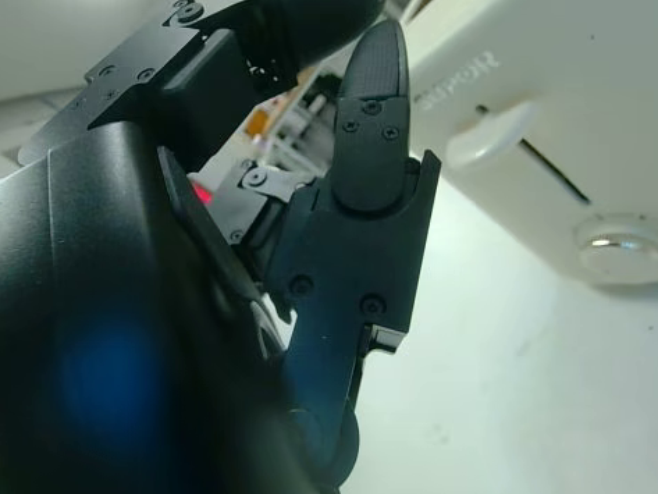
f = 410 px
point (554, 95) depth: 146 mm
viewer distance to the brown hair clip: not in view
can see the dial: yes
